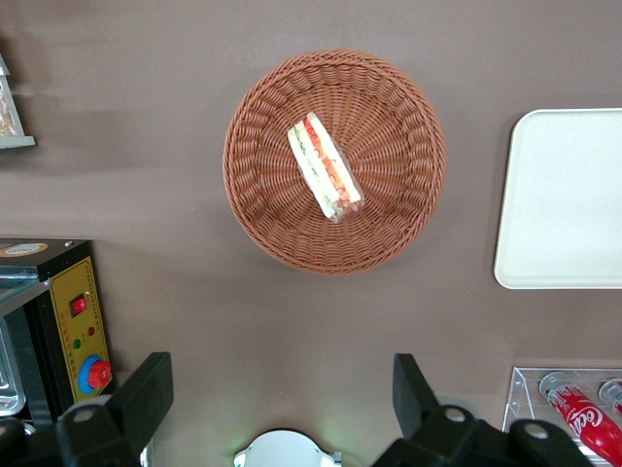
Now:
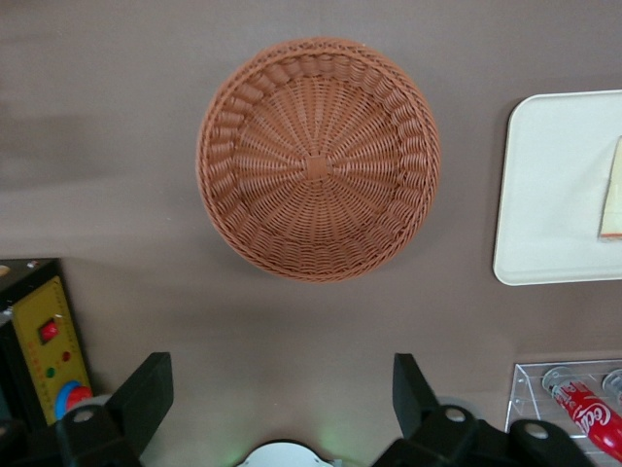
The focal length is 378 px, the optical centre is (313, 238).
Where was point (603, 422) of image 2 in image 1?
[594, 424]
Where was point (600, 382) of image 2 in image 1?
[596, 390]
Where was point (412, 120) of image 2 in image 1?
[421, 127]
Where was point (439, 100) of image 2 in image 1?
[448, 111]
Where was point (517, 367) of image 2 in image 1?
[515, 370]
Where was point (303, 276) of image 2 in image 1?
[314, 267]
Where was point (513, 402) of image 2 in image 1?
[510, 404]
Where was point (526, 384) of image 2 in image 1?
[522, 387]
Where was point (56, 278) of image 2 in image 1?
[88, 258]
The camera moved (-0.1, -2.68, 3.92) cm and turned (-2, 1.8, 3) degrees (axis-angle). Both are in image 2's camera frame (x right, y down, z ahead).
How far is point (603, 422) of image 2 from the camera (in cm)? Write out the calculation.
In image 1: (594, 424)
Lens distortion: small
Without the rotation = (594, 424) rotated by (2, -1.8, -3) degrees = (580, 390)
Parallax in y = 390 − 422 = -32 px
Pixels from centre = 390 − 238 = 152 px
Depth = (focal length × move down − pixels from centre × move ahead) ÷ parallax = (378 × (-2.68) − 152 × 3.92) ÷ (-32) = (-1013.04 − 595.84) ÷ (-32) = -1608.88 ÷ (-32) = 50.3 cm
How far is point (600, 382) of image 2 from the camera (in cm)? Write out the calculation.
In image 1: (596, 390)
Lens distortion: small
Without the rotation = (596, 390) rotated by (2, -1.8, -3) degrees = (581, 358)
Parallax in y = 358 − 382 = -24 px
Pixels from centre = 358 − 238 = 120 px
Depth = (focal length × move down − pixels from centre × move ahead) ÷ parallax = (378 × (-2.68) − 120 × 3.92) ÷ (-24) = (-1013.04 − 470.4) ÷ (-24) = -1483.44 ÷ (-24) = 61.8 cm
